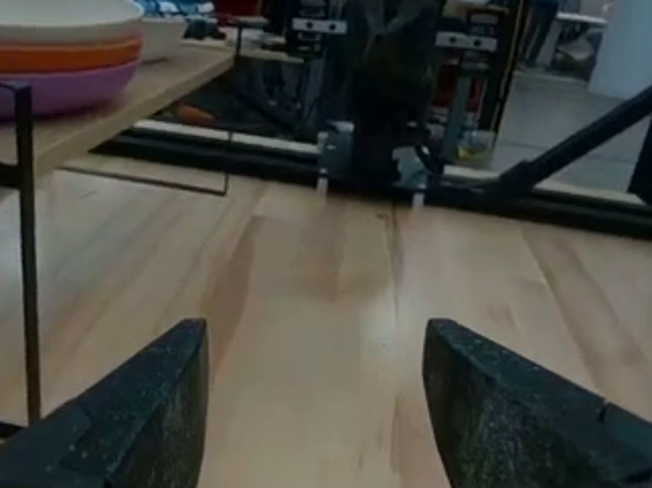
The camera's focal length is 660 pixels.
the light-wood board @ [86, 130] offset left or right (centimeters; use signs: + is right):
-10
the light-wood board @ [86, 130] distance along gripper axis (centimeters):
24
